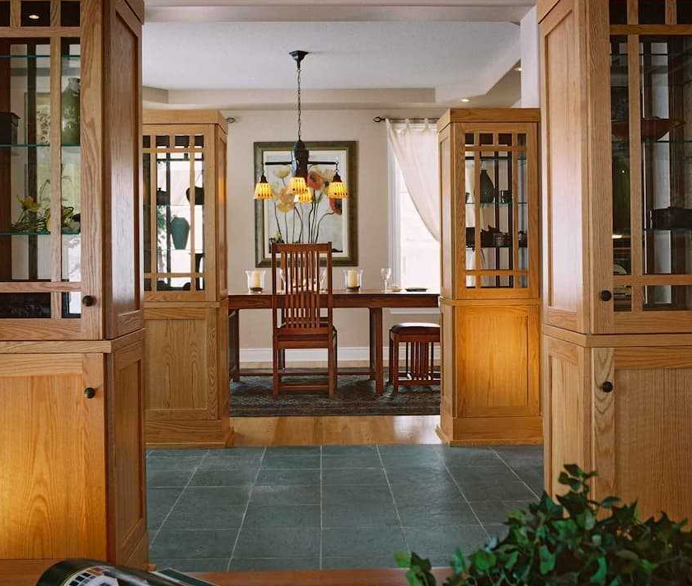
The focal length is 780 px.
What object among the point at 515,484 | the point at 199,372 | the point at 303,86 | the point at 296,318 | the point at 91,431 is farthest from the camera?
the point at 303,86

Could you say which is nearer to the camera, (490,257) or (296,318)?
(490,257)

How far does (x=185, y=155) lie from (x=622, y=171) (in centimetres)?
291

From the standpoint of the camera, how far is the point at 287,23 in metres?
5.72

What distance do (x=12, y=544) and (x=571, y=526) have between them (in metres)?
2.12

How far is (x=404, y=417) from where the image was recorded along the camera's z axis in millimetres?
5416

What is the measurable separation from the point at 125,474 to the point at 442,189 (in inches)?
122

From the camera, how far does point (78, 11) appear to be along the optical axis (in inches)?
91.3

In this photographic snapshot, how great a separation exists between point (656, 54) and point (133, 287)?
1789 mm

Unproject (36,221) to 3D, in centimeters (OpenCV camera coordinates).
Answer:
(-93, -22, 235)

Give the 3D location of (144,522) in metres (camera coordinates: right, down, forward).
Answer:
(-0.70, 0.79, 2.68)

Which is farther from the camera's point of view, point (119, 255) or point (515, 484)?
point (515, 484)

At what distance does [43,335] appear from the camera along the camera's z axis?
7.46 ft

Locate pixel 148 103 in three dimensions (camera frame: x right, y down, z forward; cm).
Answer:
(-190, -182, 752)

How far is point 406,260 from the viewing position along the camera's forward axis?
8.31 m

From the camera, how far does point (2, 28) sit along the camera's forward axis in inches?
91.2

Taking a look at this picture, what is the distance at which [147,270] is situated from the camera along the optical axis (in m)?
4.59

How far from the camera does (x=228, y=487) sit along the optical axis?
12.4ft

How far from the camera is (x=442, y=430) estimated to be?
4843 mm

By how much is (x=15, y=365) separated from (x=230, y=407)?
3.50 meters

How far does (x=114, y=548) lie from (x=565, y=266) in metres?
1.63

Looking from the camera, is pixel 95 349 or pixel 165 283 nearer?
pixel 95 349

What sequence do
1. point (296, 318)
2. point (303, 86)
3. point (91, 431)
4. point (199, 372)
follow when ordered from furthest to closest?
point (303, 86)
point (296, 318)
point (199, 372)
point (91, 431)
